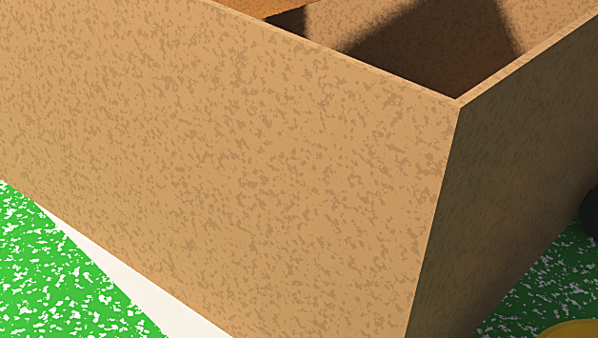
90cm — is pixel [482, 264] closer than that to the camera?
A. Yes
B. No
A
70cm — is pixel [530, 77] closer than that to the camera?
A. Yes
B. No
A
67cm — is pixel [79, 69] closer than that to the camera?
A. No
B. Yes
B
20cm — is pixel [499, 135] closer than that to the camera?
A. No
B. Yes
A
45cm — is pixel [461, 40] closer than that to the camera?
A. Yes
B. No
B
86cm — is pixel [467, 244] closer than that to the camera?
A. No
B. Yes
B
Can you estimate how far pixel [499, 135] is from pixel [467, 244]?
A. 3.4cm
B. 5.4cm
B
